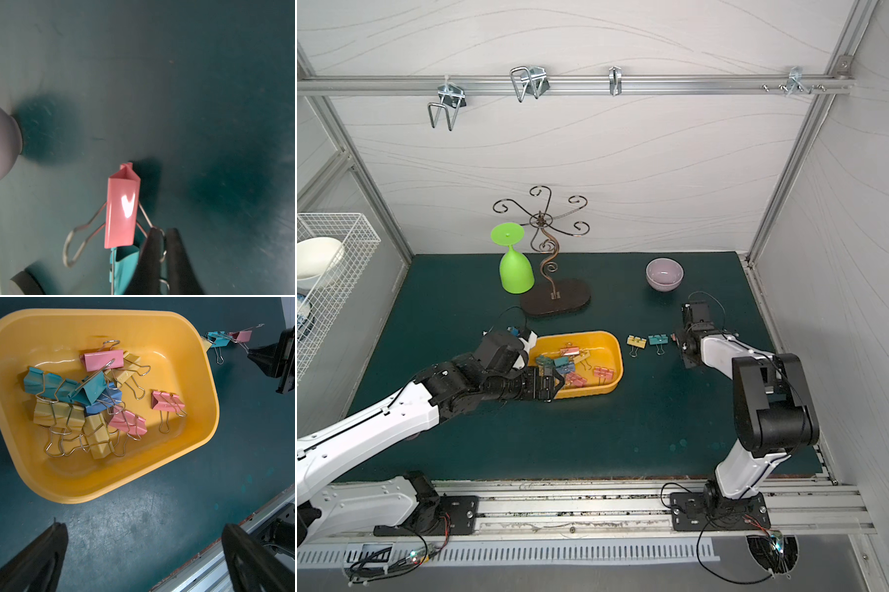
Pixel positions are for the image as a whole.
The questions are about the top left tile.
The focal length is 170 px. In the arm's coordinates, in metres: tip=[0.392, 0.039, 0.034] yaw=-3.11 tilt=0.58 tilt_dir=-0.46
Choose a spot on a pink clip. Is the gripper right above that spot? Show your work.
Pink clip: at (122, 211)
Where the gripper would land: (178, 214)
Offset right in the image ≈ -0.032 m
Offset up in the image ≈ 0.004 m
Image right, in the arm's axes = (cos(yaw), sin(yaw)) = (cos(-3.11), sin(-3.11)) = (-1.000, -0.032)
Image up, in the arm's axes = (-sin(yaw), cos(yaw)) = (0.032, -1.000)
Move = offset right · image right + offset up · image up = -0.032 · (-1.000, -0.032) + 0.004 · (0.032, -1.000) = (0.032, -0.003) m
Target = tip + move = (0.392, 0.039) + (0.032, -0.003) = (0.424, 0.036) m
Length of the move = √(0.032² + (-0.003)²) = 0.032 m
Lined up (within 0.02 m)? 0.032 ≥ 0.02, so no
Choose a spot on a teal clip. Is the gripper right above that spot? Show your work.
Teal clip: at (123, 265)
Where the gripper would land: (178, 214)
Offset right in the image ≈ -0.041 m
Offset up in the image ≈ -0.048 m
Image right, in the arm's axes = (cos(yaw), sin(yaw)) = (cos(-3.11), sin(-3.11)) = (-1.000, -0.032)
Image up, in the arm's axes = (-sin(yaw), cos(yaw)) = (0.032, -1.000)
Move = offset right · image right + offset up · image up = -0.041 · (-1.000, -0.032) + (-0.048) · (0.032, -1.000) = (0.039, 0.049) m
Target = tip + move = (0.392, 0.039) + (0.039, 0.049) = (0.431, 0.088) m
Length of the move = √(0.039² + 0.049²) = 0.063 m
Lined up (within 0.02 m)? 0.063 ≥ 0.02, so no
